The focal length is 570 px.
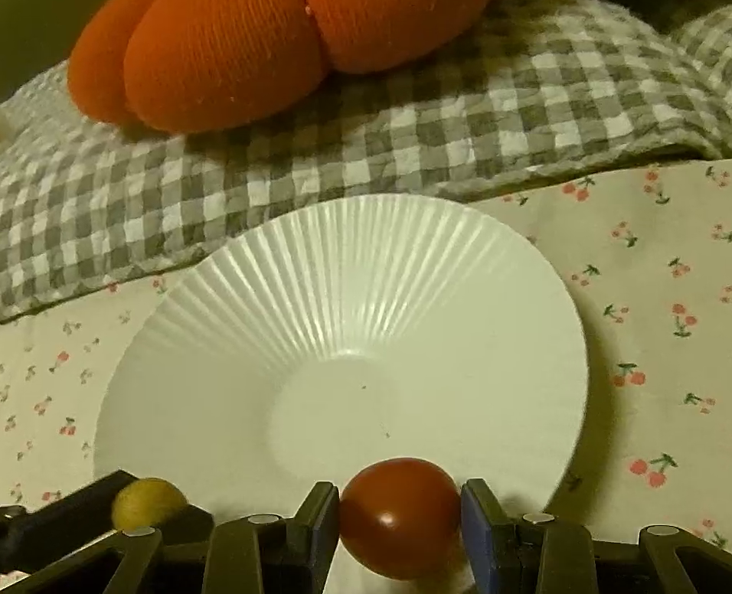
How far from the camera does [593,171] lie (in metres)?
0.29

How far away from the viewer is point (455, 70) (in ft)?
1.10

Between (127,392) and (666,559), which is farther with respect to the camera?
(127,392)

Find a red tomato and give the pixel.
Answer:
[400, 517]

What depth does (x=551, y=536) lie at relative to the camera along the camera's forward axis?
0.281ft

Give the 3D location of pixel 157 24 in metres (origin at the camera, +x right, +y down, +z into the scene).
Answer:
(-0.127, -0.167, 0.302)

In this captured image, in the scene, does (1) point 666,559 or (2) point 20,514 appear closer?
(1) point 666,559

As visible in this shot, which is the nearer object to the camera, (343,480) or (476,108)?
(343,480)

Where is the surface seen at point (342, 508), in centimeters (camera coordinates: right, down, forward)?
(-0.6, 5.3, 13.6)

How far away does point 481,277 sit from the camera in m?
0.24

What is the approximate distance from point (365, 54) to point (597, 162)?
14.1 centimetres

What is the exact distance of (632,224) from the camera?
263 millimetres

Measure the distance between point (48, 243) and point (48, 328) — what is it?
0.06 meters

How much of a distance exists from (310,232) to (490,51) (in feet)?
0.57

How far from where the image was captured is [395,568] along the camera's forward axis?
0.13 m

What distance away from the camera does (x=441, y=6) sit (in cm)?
29.0

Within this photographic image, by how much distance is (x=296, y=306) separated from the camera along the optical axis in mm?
280

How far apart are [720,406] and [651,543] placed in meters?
0.15
